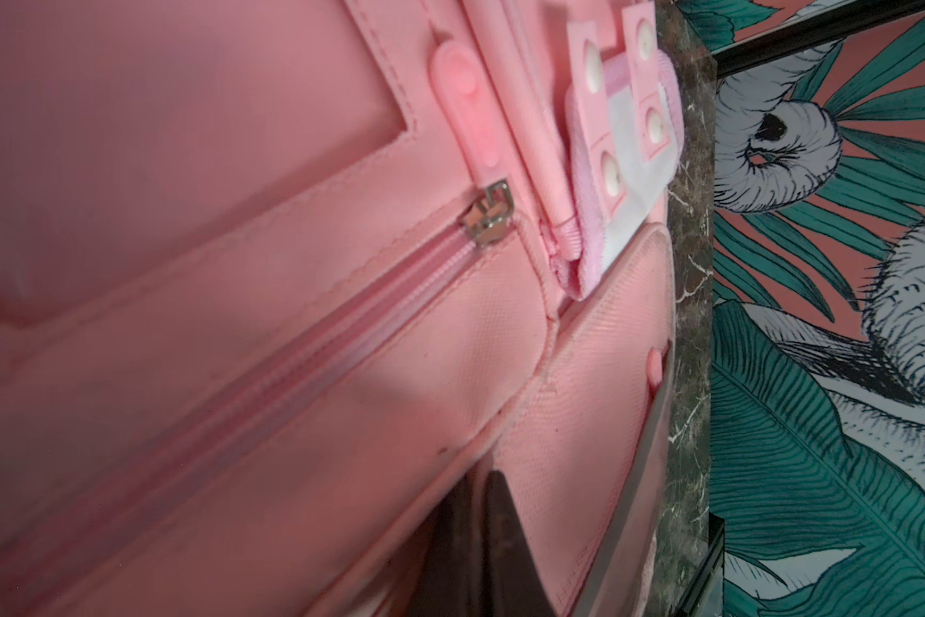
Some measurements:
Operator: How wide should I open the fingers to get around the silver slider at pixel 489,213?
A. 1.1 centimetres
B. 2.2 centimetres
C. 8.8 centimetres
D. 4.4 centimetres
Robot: A. 1.1 centimetres
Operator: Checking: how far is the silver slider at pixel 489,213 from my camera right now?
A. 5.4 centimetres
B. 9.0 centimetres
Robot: B. 9.0 centimetres
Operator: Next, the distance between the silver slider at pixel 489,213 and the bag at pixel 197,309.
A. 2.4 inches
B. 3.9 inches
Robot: A. 2.4 inches
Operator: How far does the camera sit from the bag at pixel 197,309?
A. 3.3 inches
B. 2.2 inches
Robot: B. 2.2 inches
